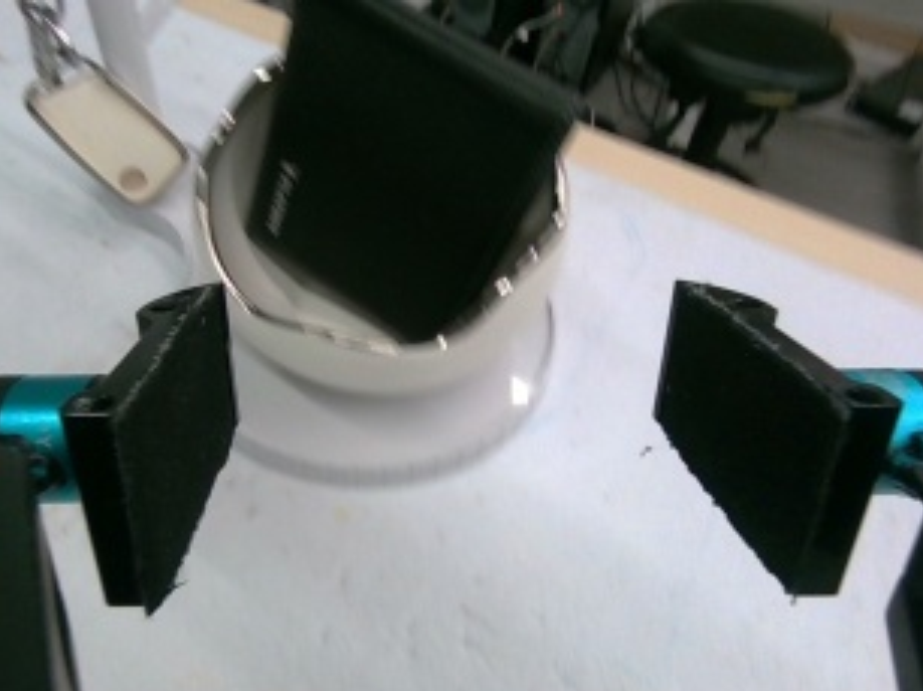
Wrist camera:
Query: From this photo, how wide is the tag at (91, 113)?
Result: 40 millimetres
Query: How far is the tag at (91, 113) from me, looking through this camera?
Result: 304 millimetres
